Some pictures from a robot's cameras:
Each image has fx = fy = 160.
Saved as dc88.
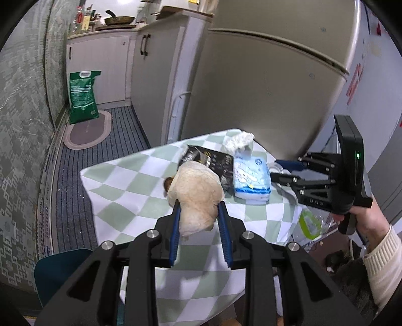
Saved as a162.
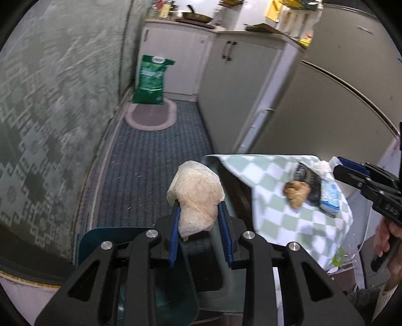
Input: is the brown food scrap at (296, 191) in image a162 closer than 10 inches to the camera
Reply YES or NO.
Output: YES.
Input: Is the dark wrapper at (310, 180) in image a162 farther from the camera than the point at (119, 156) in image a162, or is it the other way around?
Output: The point at (119, 156) in image a162, it's more distant.
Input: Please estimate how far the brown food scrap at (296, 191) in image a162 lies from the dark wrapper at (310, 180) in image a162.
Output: 2.0 inches or so.
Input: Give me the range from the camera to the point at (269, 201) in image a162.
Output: Its depth is about 7.8 inches.
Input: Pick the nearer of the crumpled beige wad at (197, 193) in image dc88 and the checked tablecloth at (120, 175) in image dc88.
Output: The crumpled beige wad is closest.
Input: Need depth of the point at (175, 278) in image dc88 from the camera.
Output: The depth is 4.2 inches.
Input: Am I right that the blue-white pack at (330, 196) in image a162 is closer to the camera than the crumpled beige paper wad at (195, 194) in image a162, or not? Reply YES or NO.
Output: NO.
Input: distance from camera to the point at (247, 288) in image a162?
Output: Maybe 1.9 inches.
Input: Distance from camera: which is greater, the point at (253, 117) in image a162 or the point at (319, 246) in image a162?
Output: I think the point at (253, 117) in image a162.
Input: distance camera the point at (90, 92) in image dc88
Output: Roughly 34.4 inches.
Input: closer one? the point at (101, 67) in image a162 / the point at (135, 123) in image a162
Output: Looks like the point at (101, 67) in image a162.
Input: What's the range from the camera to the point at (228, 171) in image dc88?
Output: Roughly 8.1 inches.
